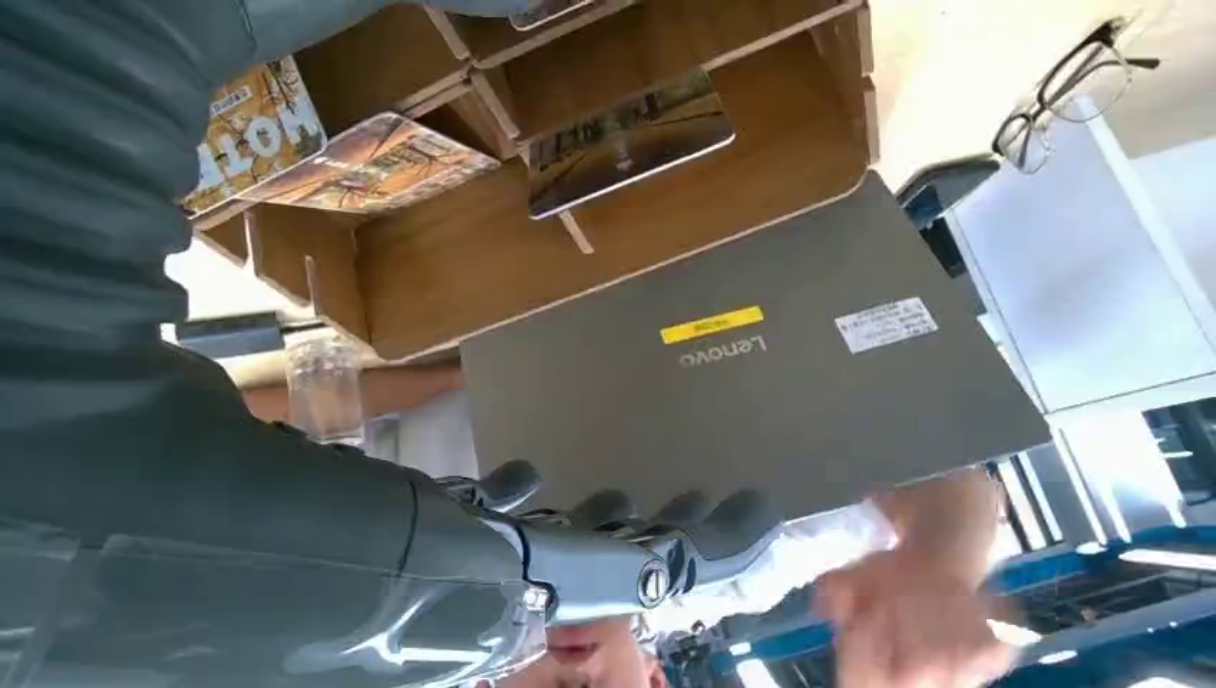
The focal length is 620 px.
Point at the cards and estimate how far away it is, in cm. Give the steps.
Location: (633, 136)
Endpoints: (531, 179), (720, 103)
Apparent size = √((720 − 531)² + (179 − 103)²) = 204 px
Physical size ≈ 5.4 cm
Depth = focal length × physical size ÷ apparent size = 620 × 5.4 ÷ 204 = 16.4 cm
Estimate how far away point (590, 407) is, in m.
0.42
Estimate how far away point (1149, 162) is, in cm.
69.1
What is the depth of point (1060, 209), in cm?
52.5
